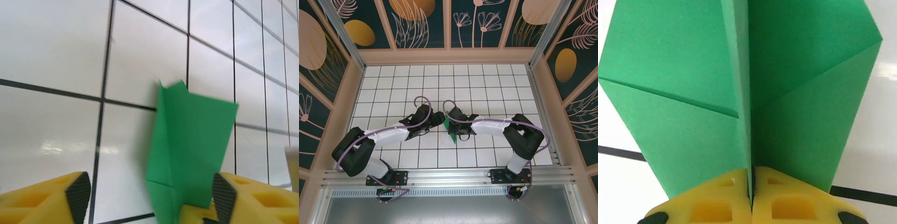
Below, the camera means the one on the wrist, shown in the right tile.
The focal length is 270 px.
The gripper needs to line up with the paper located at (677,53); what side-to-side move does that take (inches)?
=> 1.0in left
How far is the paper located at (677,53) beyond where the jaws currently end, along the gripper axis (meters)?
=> 0.022m
